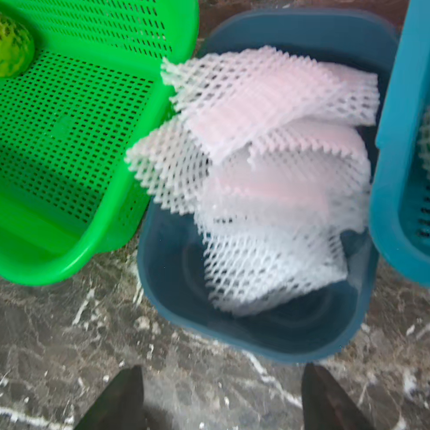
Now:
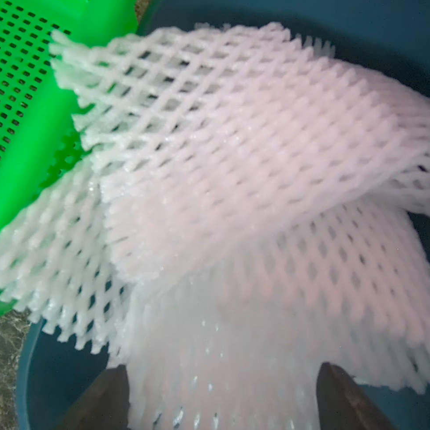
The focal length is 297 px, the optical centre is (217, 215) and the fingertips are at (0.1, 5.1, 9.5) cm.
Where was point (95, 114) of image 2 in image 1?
[181, 96]
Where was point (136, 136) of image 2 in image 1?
[201, 101]
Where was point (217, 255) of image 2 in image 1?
[248, 135]
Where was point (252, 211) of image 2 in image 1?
[261, 116]
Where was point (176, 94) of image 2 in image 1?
[219, 81]
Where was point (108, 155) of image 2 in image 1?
[188, 111]
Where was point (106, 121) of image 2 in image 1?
[187, 96]
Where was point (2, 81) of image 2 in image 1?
[103, 114]
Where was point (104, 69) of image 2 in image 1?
[184, 73]
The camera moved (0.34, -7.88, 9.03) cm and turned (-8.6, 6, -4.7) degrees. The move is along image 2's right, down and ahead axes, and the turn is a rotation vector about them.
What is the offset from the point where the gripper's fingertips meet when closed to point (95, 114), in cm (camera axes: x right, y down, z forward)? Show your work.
Match in image 1: (181, 96)
Lens distortion: small, but non-square pixels can throw off triangulation
Depth ≈ 10.0 cm
Right of the camera ≈ -4.1 cm
Down from the camera ≈ -3.2 cm
Offset = (right, down, depth) - fingertips = (-4.1, -3.2, 10.0) - (0.1, 5.1, 9.5) = (-4.2, -8.3, 0.5) cm
Between the fingers? no
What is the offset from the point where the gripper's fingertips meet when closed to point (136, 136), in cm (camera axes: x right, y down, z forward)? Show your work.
Match in image 1: (201, 101)
Lens distortion: small, but non-square pixels can throw off triangulation
Depth ≈ 9.8 cm
Right of the camera ≈ -2.6 cm
Down from the camera ≈ -2.4 cm
Offset = (right, down, depth) - fingertips = (-2.6, -2.4, 9.8) - (0.1, 5.1, 9.5) = (-2.7, -7.5, 0.3) cm
Between the fingers? no
